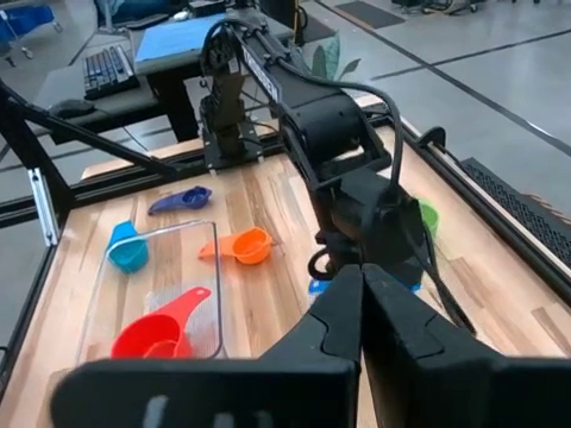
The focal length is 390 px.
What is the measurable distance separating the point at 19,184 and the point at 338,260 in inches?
125.52

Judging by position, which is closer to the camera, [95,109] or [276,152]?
[276,152]

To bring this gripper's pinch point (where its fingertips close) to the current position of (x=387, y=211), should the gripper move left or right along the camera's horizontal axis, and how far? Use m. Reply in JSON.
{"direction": "right", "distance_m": 0.063}

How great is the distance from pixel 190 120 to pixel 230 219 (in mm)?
552

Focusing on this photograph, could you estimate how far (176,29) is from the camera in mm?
1380

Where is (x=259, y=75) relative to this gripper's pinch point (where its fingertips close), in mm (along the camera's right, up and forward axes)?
(-49, 175, 333)

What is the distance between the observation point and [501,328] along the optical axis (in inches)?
18.12

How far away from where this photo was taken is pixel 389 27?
4920mm

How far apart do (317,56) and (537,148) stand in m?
2.28

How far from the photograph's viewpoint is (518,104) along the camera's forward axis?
112.08 inches

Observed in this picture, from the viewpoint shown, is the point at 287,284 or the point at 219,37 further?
the point at 287,284

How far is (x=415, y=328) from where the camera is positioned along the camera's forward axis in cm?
6.6

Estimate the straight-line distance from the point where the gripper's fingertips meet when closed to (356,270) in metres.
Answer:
0.01

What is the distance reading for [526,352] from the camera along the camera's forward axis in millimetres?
431

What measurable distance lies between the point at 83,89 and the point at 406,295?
1.36 metres

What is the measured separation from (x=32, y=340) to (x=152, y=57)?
2.703 feet

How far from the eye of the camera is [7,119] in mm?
738

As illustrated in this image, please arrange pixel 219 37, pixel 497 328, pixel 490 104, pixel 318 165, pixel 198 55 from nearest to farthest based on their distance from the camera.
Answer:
pixel 318 165 < pixel 497 328 < pixel 219 37 < pixel 198 55 < pixel 490 104

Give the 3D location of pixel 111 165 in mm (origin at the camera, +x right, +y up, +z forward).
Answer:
(-412, 114, 965)

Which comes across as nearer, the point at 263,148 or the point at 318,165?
the point at 318,165

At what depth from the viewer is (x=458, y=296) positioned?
20.08 inches

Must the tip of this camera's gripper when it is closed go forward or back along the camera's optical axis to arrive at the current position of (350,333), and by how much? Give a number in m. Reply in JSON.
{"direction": "back", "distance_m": 0.041}

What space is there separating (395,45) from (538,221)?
3972 millimetres

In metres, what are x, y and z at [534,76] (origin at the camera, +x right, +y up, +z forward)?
(2.164, 1.196, 3.156)

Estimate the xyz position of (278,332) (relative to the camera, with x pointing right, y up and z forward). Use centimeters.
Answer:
(-0.8, -16.0, 52.6)

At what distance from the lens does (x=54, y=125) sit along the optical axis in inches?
30.02

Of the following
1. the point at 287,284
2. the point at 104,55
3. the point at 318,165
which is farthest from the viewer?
the point at 104,55
